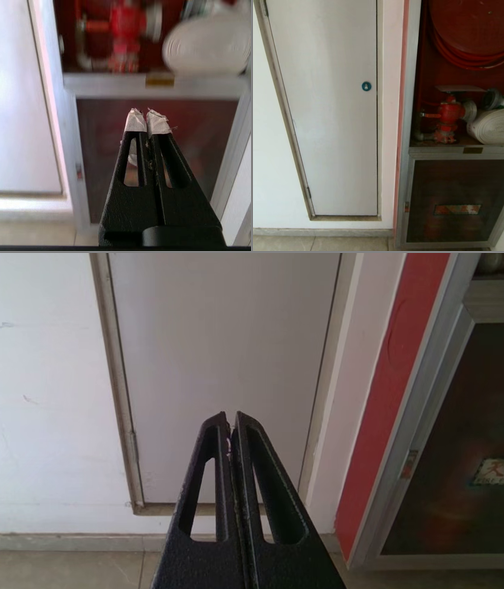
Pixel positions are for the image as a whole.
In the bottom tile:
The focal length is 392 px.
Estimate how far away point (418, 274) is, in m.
0.762
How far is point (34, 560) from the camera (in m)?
1.420
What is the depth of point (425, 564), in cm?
114.4
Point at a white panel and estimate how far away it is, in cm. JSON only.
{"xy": [224, 341], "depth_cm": 98.6}
